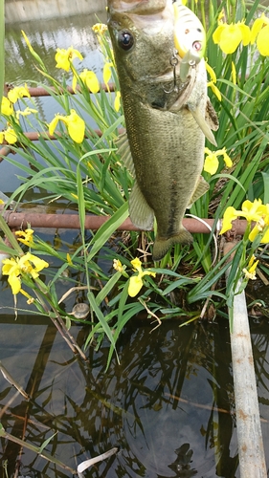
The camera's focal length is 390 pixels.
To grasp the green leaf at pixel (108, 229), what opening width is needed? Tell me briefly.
Probably around 2.6 centimetres.
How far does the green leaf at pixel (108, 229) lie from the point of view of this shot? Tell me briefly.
78.2 centimetres.
